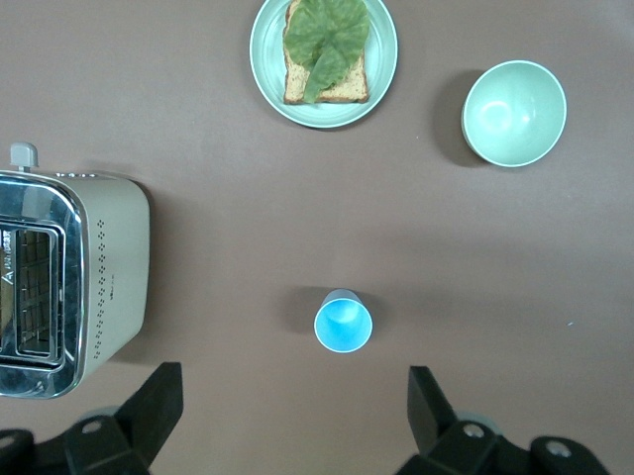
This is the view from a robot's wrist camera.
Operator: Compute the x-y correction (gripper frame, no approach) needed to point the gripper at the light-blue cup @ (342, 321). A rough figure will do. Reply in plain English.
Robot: It's 4 cm right and 10 cm down in the gripper's frame.
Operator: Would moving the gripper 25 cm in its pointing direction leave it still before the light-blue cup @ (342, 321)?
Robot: yes
